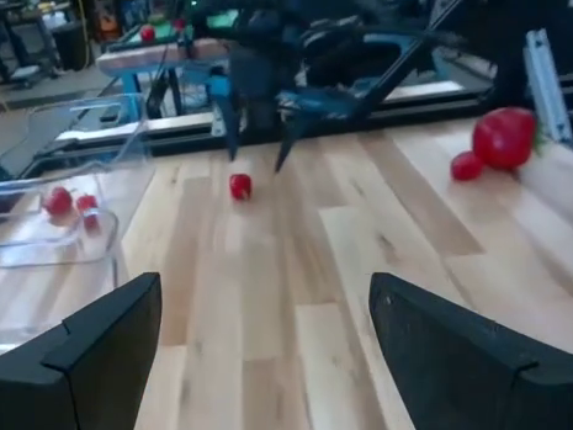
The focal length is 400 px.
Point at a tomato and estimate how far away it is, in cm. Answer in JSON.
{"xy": [507, 128], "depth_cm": 42.4}
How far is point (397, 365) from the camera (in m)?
0.09
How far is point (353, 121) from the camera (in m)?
0.59
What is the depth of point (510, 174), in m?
0.45
